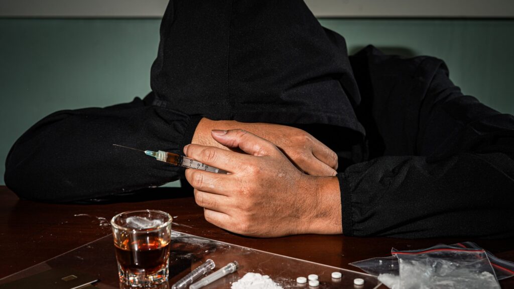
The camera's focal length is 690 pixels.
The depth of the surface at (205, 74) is 82.1 cm.
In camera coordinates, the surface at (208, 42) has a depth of 82.6 cm.
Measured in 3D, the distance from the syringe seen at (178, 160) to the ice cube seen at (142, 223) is 10.2 cm.
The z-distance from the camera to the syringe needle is 78.3 cm.
